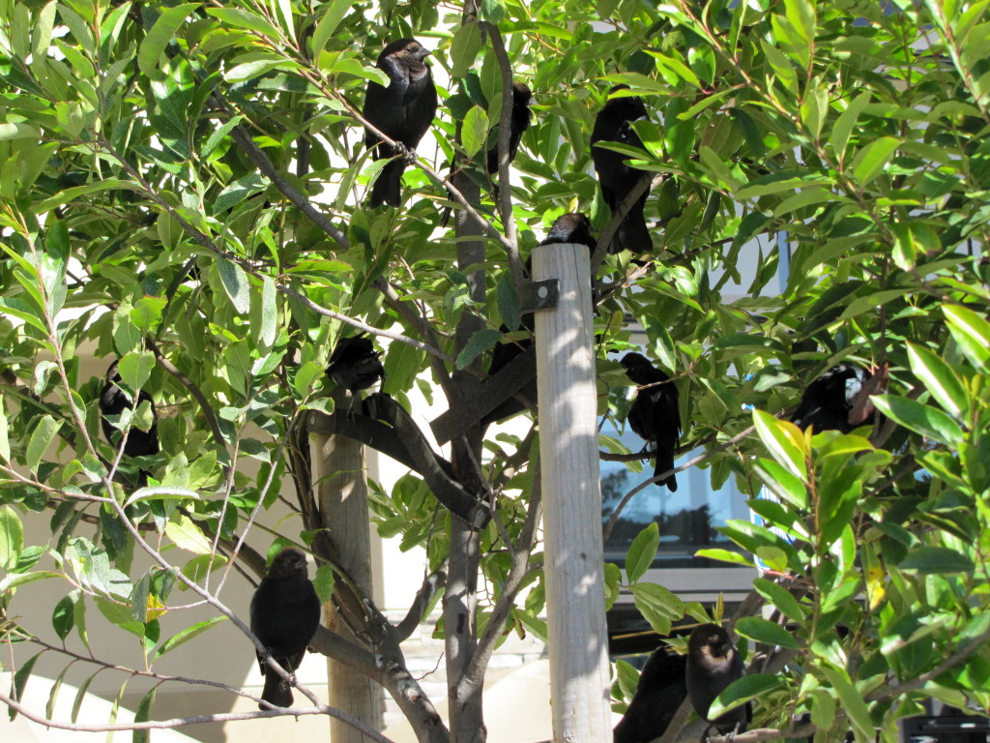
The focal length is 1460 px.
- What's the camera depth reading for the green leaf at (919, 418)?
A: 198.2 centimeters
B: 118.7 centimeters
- B
